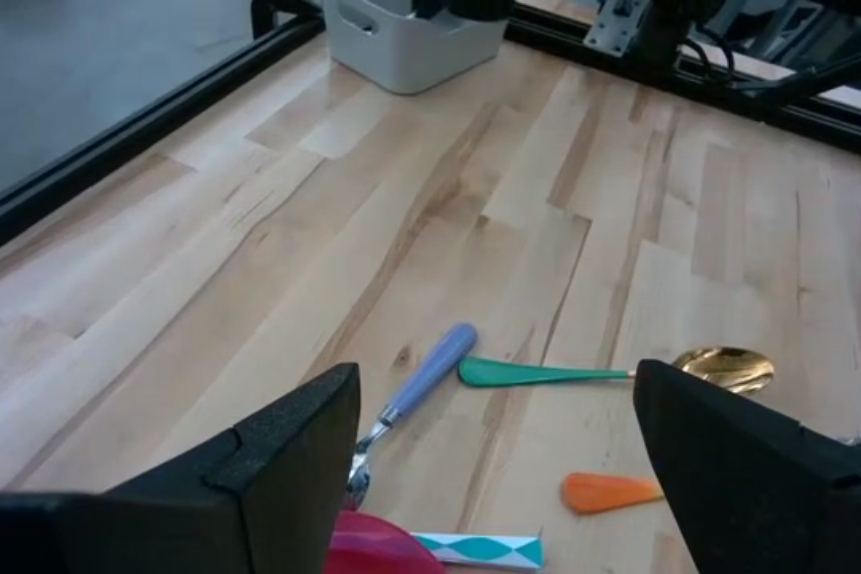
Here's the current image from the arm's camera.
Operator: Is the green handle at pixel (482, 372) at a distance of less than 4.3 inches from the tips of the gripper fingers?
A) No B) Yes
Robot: A)
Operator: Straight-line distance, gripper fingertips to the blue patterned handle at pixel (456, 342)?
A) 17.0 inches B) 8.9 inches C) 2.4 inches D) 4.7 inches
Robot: B)
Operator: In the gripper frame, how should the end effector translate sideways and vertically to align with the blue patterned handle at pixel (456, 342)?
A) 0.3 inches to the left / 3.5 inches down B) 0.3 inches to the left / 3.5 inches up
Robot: A)
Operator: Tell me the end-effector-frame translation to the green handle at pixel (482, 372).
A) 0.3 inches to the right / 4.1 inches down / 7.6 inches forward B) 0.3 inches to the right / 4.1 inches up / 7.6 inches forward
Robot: A)
